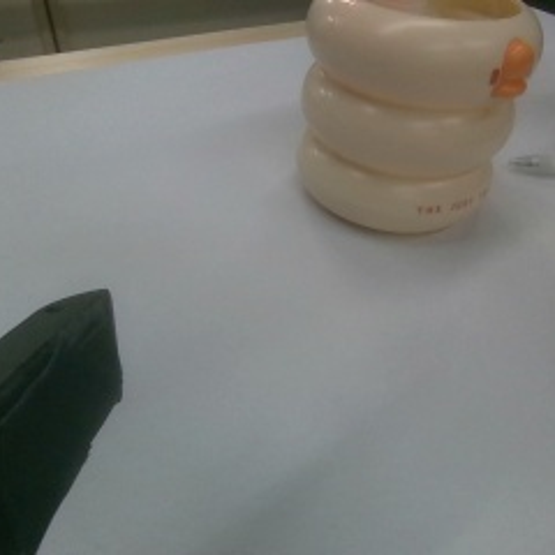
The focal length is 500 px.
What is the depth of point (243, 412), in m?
0.173
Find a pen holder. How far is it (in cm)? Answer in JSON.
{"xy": [419, 72], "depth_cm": 19.3}
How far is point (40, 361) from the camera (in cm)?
6.5
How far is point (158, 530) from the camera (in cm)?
14.4
